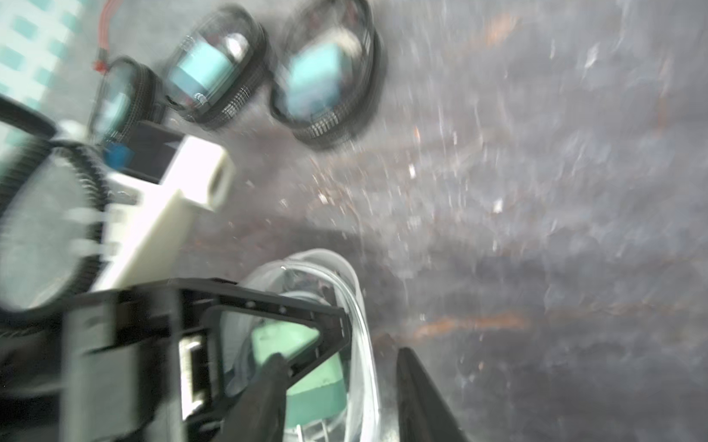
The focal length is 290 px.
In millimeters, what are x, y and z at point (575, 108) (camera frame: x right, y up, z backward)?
(121, 58, -165)

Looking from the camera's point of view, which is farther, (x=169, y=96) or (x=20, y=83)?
(x=20, y=83)

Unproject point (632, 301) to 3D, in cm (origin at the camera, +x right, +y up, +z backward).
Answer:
(12.4, -3.3, -13.9)

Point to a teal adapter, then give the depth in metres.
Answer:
[315, 385], 0.139 metres

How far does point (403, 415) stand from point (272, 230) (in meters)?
0.156

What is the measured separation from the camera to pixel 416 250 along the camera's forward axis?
0.580ft

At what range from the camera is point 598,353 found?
0.139m

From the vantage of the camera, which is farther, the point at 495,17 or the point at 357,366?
the point at 495,17

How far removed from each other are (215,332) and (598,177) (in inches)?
7.71

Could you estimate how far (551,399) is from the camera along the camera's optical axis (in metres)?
0.140

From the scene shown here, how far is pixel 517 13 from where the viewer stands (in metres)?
0.189

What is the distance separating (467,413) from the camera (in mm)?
150

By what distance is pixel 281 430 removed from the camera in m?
0.091

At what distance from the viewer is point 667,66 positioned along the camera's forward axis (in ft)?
0.507

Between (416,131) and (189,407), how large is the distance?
181 millimetres

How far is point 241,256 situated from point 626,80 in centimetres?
25.8

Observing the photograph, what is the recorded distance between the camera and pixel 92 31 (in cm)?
43.8

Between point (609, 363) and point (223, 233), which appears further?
point (223, 233)
